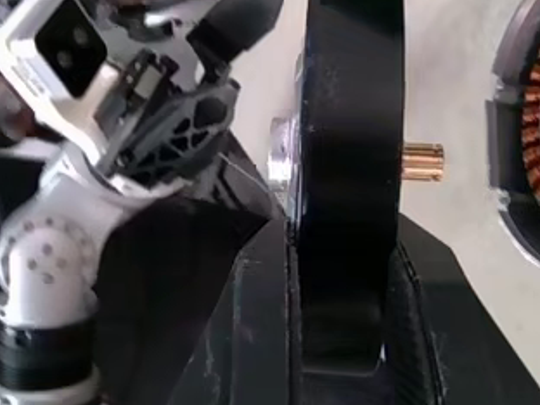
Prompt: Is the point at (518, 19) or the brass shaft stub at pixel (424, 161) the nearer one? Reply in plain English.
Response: Between the brass shaft stub at pixel (424, 161) and the point at (518, 19), the nearer to the camera turns out to be the brass shaft stub at pixel (424, 161).

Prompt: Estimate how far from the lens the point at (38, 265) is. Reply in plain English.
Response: The distance between the lens and the point at (38, 265) is 14.1 inches.

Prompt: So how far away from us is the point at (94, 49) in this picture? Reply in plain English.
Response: The depth of the point at (94, 49) is 12.2 inches.

